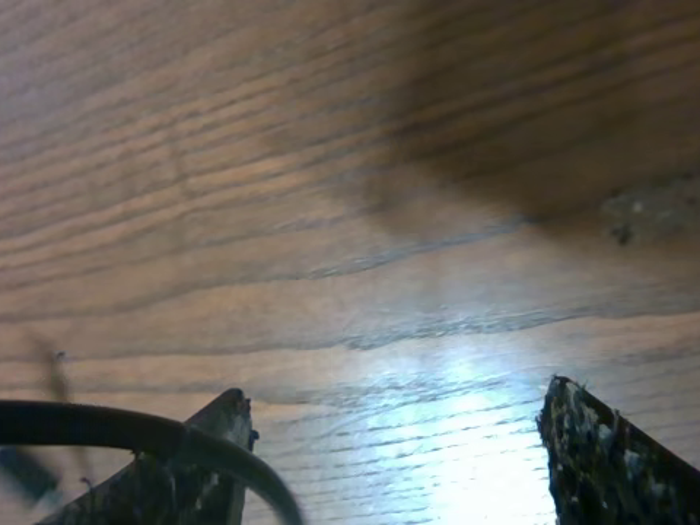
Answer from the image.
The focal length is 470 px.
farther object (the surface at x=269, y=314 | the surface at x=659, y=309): surface at x=269, y=314
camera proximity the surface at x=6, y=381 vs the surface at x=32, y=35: surface at x=32, y=35
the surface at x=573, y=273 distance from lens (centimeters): 13.5
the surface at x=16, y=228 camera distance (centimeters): 19.6
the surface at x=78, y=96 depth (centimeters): 17.6
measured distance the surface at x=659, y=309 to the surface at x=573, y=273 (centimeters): 2.6
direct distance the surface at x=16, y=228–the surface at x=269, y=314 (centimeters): 11.2
